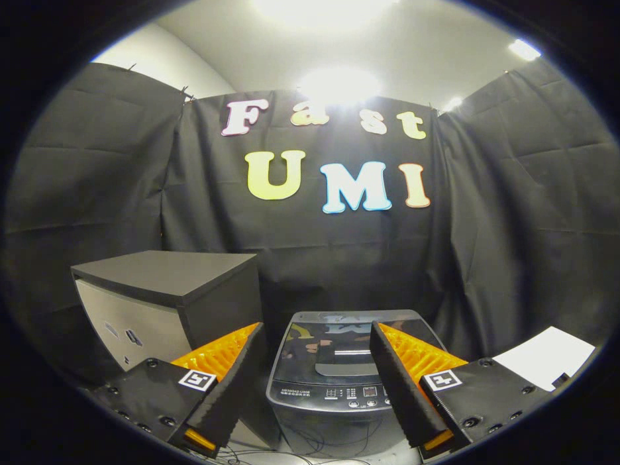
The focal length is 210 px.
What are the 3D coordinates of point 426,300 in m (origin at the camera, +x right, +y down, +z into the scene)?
(0.685, 0.460, 1.063)

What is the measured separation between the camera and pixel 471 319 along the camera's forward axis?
74.6 centimetres

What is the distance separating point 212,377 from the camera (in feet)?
0.209

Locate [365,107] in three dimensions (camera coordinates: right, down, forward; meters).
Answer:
(0.341, -0.935, 1.121)

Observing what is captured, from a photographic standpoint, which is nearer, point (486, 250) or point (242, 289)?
point (242, 289)

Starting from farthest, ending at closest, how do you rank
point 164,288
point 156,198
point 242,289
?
point 156,198 > point 242,289 > point 164,288

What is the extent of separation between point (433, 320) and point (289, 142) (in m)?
1.489

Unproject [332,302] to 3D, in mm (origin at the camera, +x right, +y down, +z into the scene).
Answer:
(109, 406, 1027)

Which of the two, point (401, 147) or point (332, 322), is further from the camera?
point (401, 147)

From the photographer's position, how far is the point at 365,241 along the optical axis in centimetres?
104.5

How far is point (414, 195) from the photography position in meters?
1.067

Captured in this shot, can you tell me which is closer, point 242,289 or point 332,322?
point 242,289

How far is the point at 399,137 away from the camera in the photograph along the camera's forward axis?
43.42 inches

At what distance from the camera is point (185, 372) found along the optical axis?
2.44 inches

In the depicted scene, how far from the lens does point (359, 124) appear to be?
1098mm

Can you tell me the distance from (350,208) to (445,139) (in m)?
0.882

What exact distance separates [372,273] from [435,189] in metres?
0.677

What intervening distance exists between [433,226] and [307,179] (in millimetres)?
763

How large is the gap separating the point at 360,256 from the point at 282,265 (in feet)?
1.268

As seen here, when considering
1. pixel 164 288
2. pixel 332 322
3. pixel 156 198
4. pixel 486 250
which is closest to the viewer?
pixel 164 288

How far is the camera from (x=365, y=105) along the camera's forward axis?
3.688ft

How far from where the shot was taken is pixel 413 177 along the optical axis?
42.25 inches

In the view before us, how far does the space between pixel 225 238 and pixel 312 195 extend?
50.8 cm
